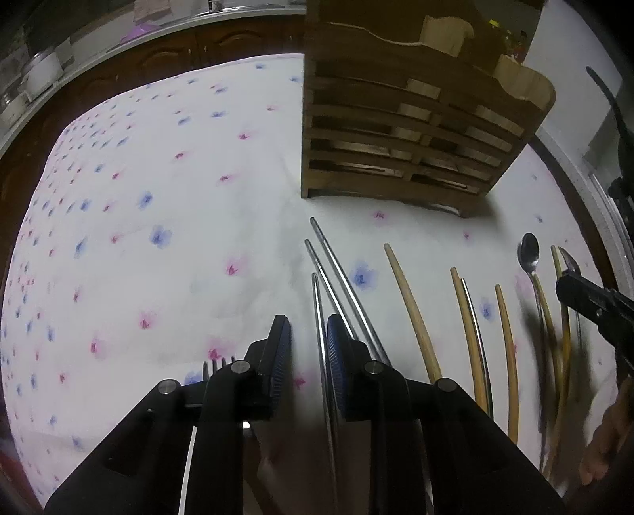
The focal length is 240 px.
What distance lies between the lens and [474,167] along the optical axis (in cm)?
12.4

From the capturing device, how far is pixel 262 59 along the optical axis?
0.896 feet

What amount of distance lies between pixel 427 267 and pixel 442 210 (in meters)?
0.06

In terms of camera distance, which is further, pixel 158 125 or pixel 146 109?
pixel 146 109

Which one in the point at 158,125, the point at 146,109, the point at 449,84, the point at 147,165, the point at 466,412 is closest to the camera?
the point at 466,412

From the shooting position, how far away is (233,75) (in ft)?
0.83

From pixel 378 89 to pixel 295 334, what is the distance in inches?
5.11

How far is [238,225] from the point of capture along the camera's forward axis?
0.15 meters

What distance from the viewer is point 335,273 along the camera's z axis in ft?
0.46

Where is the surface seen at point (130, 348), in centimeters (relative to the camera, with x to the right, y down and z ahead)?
(-10.3, 5.2, 11.0)

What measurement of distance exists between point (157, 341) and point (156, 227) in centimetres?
7.8

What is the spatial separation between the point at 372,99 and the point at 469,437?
0.462 feet

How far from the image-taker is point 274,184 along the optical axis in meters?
0.17

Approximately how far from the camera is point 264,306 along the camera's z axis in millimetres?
129

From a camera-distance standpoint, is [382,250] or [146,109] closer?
[382,250]

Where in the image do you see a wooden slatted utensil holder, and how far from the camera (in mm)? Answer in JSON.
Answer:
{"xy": [412, 131], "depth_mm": 112}

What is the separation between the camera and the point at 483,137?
0.337ft

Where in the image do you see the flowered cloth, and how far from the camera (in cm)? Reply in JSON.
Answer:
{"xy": [159, 198], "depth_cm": 15.8}

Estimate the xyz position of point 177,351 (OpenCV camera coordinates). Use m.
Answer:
(-0.070, 0.050, 0.114)
